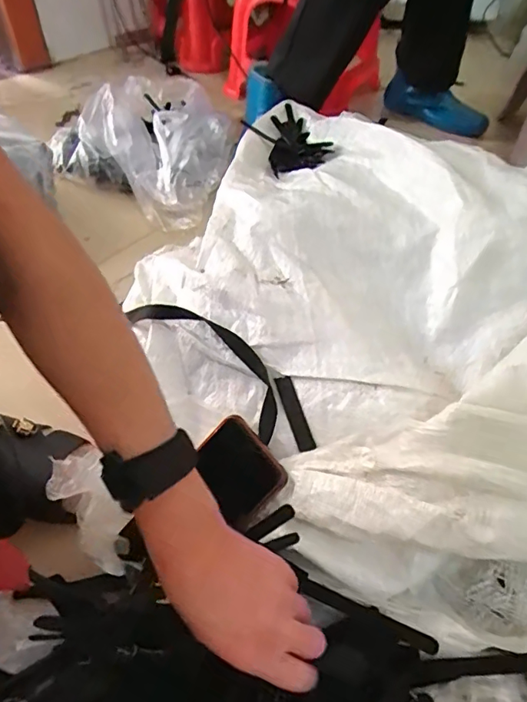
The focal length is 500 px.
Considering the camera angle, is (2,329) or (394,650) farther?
(2,329)

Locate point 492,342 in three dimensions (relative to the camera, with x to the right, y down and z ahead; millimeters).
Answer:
(207, -7, 453)

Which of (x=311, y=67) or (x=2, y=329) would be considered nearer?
(x=2, y=329)

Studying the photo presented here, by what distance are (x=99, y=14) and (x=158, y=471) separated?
1431mm

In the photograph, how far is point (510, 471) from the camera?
0.297 metres

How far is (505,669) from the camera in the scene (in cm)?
31.8

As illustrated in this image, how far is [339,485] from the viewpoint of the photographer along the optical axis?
1.198ft

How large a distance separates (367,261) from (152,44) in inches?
45.53

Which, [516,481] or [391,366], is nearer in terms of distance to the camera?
[516,481]

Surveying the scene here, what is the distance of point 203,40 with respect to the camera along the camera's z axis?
3.964 feet

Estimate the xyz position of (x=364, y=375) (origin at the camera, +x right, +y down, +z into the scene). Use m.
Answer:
(0.084, 0.021, 0.414)

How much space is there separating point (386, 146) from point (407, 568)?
1.506 ft

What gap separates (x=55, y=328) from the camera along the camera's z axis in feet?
0.852

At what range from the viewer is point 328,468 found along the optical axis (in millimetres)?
383

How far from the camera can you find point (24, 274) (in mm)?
248

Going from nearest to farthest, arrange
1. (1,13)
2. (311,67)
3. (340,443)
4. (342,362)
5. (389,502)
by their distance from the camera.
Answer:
(389,502), (340,443), (342,362), (311,67), (1,13)

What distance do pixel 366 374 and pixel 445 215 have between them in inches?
7.64

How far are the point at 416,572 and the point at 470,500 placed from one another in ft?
0.268

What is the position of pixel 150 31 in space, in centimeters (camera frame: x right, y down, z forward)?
(-29.6, -84.2, 131.7)

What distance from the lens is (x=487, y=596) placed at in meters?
0.358

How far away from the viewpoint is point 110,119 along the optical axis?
0.838 metres

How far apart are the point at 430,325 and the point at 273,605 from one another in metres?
0.293

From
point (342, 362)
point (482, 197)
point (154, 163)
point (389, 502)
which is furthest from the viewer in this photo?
point (154, 163)
